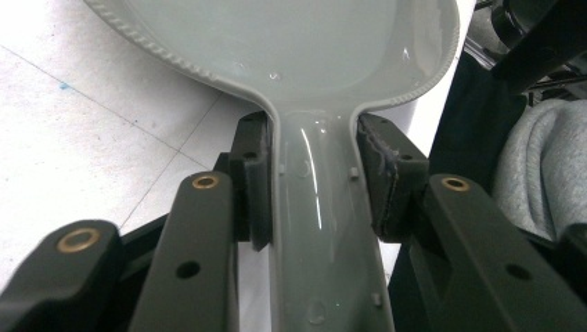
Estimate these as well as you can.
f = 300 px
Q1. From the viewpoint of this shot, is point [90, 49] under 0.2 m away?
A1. Yes

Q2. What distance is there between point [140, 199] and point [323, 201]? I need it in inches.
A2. 2.7 in

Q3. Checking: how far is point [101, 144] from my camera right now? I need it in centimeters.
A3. 11.4 cm

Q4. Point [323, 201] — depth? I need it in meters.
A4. 0.089 m

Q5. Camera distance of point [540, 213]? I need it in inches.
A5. 9.0 in

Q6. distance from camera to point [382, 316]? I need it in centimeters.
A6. 7.6 cm

